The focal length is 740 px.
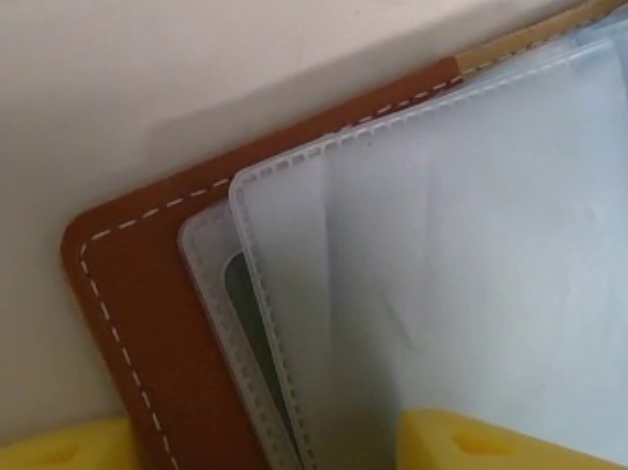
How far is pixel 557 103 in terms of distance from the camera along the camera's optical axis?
10.7 cm

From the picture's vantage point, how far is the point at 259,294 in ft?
0.306

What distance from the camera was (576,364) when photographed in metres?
0.113

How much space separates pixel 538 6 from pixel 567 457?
62 millimetres

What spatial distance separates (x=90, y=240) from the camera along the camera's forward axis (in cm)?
8.5

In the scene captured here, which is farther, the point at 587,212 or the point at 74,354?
the point at 587,212

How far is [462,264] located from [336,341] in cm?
2.1

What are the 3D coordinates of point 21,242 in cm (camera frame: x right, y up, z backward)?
(-3.3, -0.1, -8.2)

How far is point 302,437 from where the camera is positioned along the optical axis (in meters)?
0.098

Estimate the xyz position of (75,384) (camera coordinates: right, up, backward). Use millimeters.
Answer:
(-28, -18, -87)

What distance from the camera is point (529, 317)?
0.109 m

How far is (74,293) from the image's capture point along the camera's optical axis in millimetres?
85

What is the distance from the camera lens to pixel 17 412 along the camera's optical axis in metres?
0.085

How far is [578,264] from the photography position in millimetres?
111

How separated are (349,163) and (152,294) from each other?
0.098 feet

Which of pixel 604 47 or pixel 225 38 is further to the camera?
pixel 604 47

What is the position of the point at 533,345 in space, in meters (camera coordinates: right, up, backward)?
(0.031, -0.016, -0.110)

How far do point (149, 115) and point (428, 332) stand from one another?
0.047 meters

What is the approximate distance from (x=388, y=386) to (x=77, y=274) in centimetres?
4.4

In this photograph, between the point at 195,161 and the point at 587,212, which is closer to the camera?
the point at 195,161
